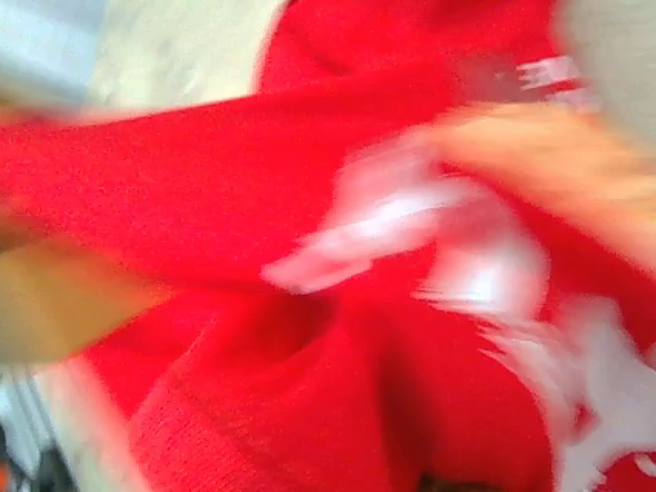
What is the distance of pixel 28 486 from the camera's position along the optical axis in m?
0.607

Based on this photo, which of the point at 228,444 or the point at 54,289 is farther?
the point at 54,289

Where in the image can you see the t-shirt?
[281, 171]

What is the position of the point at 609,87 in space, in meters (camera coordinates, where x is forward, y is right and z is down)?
(0.203, 0.097, -0.055)

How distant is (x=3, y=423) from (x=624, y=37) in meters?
0.741

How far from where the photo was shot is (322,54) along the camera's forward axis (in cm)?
29.7

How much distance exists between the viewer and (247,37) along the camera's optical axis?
1.318 ft

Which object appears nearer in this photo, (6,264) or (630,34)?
(6,264)

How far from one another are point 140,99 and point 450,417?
0.500m

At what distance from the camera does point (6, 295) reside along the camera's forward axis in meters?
0.120

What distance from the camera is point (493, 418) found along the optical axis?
7.8 centimetres

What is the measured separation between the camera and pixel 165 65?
1.628 ft

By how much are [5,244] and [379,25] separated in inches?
8.00

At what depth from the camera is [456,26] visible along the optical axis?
0.794 feet

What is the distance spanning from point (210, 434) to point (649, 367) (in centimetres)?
12.6

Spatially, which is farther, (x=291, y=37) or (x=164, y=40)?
(x=164, y=40)

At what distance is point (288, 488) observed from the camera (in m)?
0.061

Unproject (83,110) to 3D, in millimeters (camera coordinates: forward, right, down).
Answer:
(646, -246, -137)
